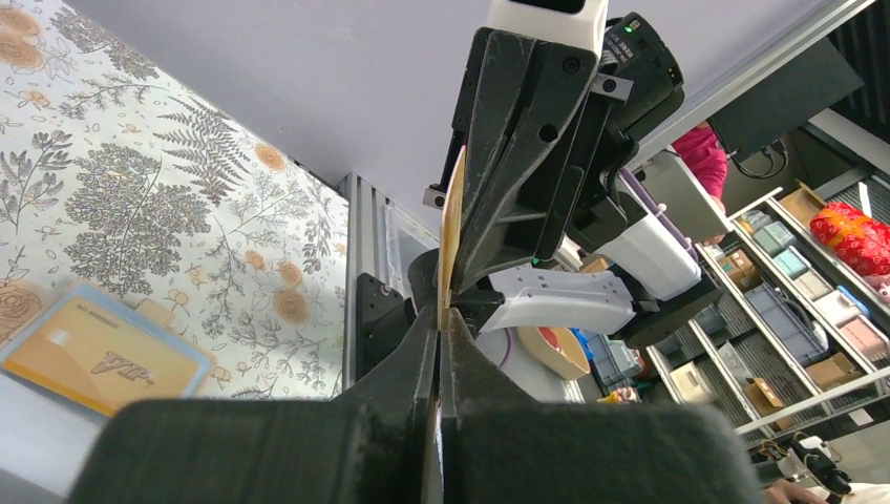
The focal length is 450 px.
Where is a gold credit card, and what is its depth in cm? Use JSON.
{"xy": [87, 356], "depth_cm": 26.4}
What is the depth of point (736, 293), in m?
3.579
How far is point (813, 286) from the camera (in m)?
3.301
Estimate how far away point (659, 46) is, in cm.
26.1
